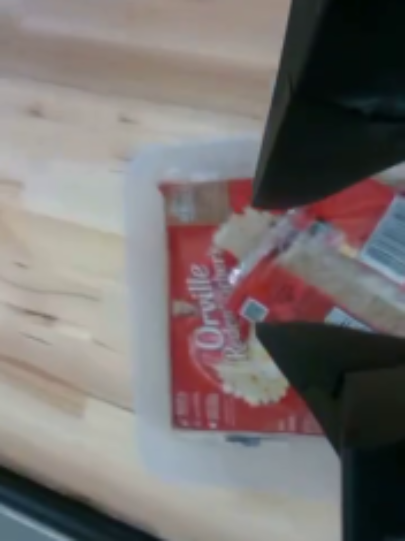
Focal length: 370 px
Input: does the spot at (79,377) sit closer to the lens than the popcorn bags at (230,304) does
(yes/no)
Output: No.
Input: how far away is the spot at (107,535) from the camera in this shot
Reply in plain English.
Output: The spot at (107,535) appears at a camera distance of 0.281 m.
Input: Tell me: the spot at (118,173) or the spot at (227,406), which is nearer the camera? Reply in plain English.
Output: Weighing the spot at (118,173) against the spot at (227,406) for camera distance, the nearer is the spot at (227,406).
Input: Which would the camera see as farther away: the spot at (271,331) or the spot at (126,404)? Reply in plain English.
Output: Ranking the spot at (271,331) and the spot at (126,404) by depth, the farther comes out as the spot at (126,404).
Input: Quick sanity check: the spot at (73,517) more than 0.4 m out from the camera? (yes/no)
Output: No.
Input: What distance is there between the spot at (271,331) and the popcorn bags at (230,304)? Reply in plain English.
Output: The straight-line distance between the spot at (271,331) and the popcorn bags at (230,304) is 0.116 m.
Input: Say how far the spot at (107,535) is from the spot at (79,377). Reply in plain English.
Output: Going straight from the spot at (107,535) to the spot at (79,377) covers 0.133 m.
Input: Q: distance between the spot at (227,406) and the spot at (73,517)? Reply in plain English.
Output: The distance from the spot at (227,406) to the spot at (73,517) is 0.199 m.
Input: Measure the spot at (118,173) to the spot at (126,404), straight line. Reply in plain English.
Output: Measured in 3D, the distance from the spot at (118,173) to the spot at (126,404) is 0.180 m.
